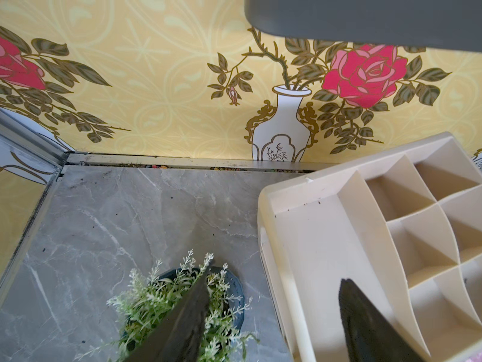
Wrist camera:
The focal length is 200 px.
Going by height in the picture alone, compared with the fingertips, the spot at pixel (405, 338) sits lower.
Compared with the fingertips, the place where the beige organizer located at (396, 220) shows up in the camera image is higher.
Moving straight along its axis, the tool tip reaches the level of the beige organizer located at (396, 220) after 6.9 centimetres.
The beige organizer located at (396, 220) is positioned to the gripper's right.
